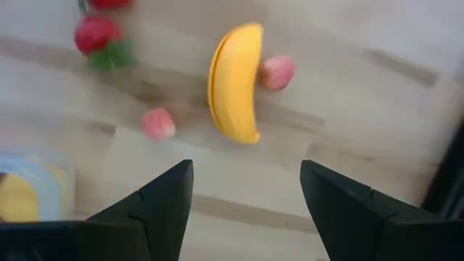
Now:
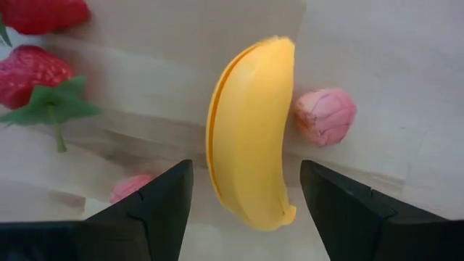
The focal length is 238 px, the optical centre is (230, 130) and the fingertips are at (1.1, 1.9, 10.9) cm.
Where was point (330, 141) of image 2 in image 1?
[279, 87]
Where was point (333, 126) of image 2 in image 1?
[281, 78]
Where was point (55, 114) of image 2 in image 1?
[111, 62]
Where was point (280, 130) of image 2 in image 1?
[251, 84]
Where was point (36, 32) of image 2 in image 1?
[101, 7]
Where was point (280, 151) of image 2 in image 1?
[251, 99]
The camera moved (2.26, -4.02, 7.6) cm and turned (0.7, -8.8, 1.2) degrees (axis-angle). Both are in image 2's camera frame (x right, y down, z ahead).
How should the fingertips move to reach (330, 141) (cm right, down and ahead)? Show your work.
In image 1: (279, 87)
Lens distortion: small
Without the rotation = (279, 87) rotated by (-0.7, 8.8, -1.2) degrees = (318, 87)
Disparity in y = 87 - 141 = -54 px
Pixels from centre = 87 - 130 = -43 px
Depth = (focal length * move down - pixels from centre * move ahead) / disparity = (238 * (-4.02) - (-43) * 7.6) / (-54) = (-956.76 - (-326.8)) / (-54) = -629.96 / (-54) = 11.7 cm
Right of the camera = (x - centre x) * depth / focal length = (330 - 230) * 11.7 / 238 = 4.9 cm
Down from the camera = (y - centre y) * depth / focal length = (141 - 130) * 11.7 / 238 = 0.5 cm
Offset = (right, down, depth) - fingertips = (4.9, 0.5, 11.7) - (1.1, 1.9, 10.9) = (3.8, -1.4, 0.8) cm
Would closing now pinch that exact spot? maybe
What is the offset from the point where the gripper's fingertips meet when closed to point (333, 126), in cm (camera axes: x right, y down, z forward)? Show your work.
In image 1: (281, 78)
Lens distortion: small
Without the rotation = (281, 78) rotated by (-0.7, 8.8, -1.2) degrees = (320, 77)
Disparity in y = 77 - 126 = -49 px
Pixels from centre = 77 - 130 = -53 px
Depth = (focal length * move down - pixels from centre * move ahead) / disparity = (238 * (-4.02) - (-53) * 7.6) / (-49) = (-956.76 - (-402.8)) / (-49) = -553.96 / (-49) = 11.3 cm
Right of the camera = (x - centre x) * depth / focal length = (333 - 230) * 11.3 / 238 = 4.9 cm
Down from the camera = (y - centre y) * depth / focal length = (126 - 130) * 11.3 / 238 = -0.2 cm
Offset = (right, down, depth) - fingertips = (4.9, -0.2, 11.3) - (1.1, 1.9, 10.9) = (3.8, -2.1, 0.4) cm
Would closing now pinch that exact spot? maybe
